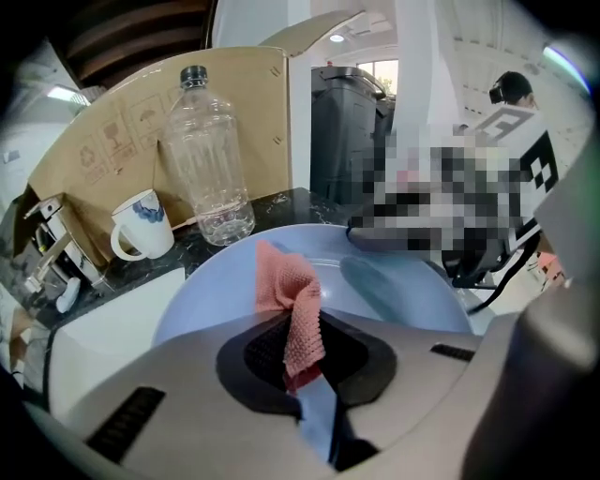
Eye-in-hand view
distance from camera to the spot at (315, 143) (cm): 67.4
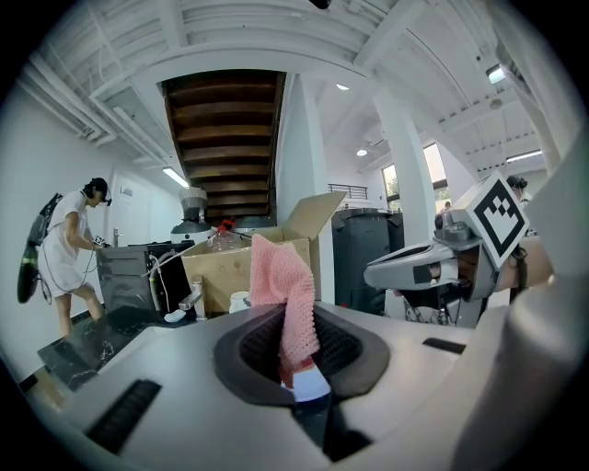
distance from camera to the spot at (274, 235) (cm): 106.2
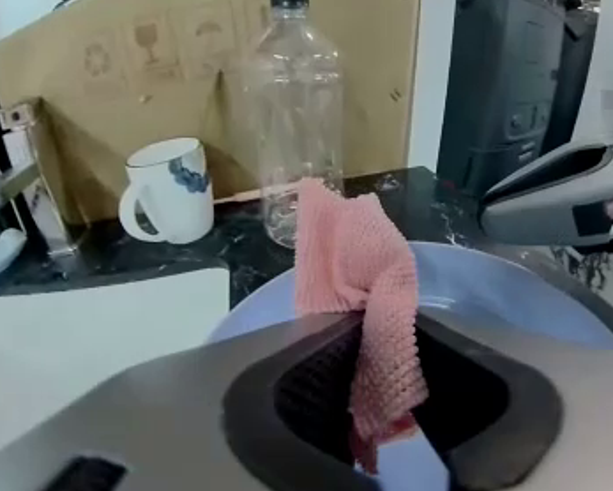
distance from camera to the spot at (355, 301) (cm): 11.0
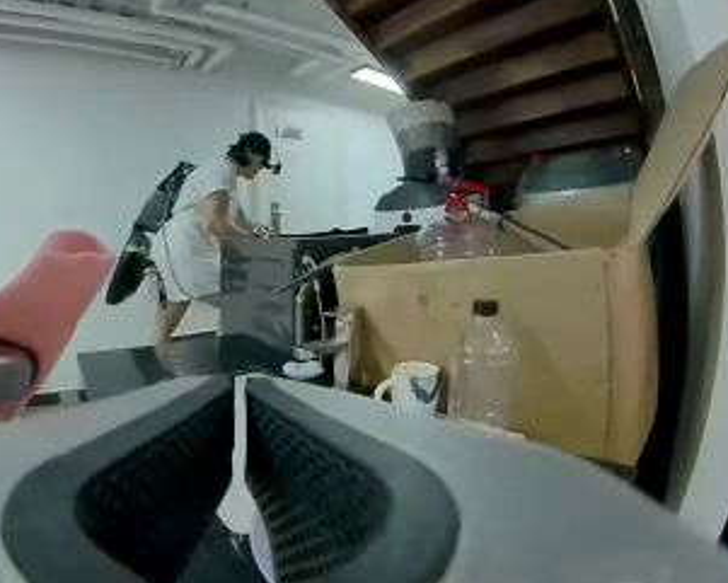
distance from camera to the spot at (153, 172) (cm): 231.4
